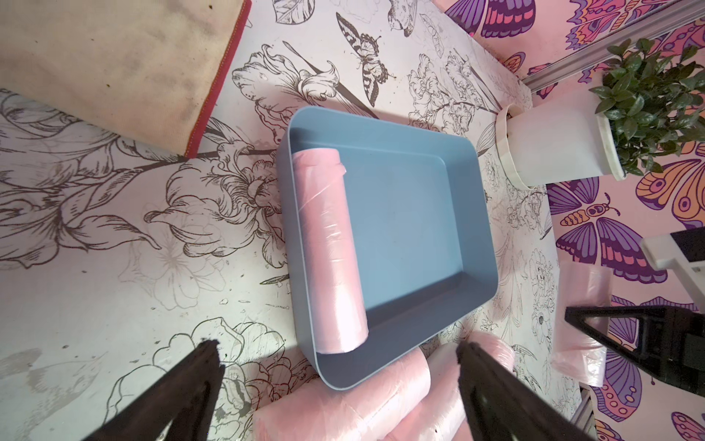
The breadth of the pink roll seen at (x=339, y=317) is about 3.6 cm.
